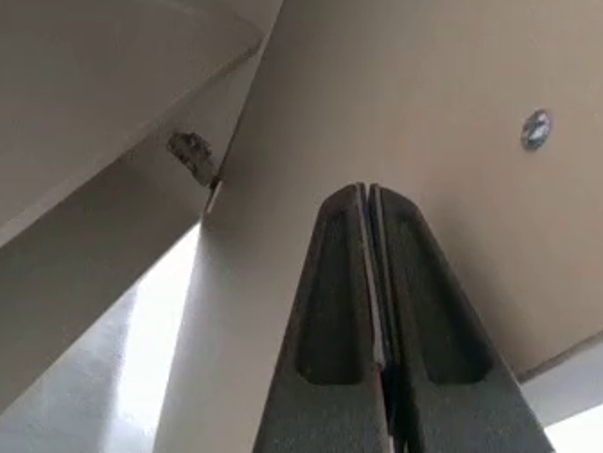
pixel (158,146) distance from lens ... 666 millimetres.
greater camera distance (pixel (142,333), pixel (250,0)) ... Pixel (142,333).
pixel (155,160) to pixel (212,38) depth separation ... 184 millimetres.
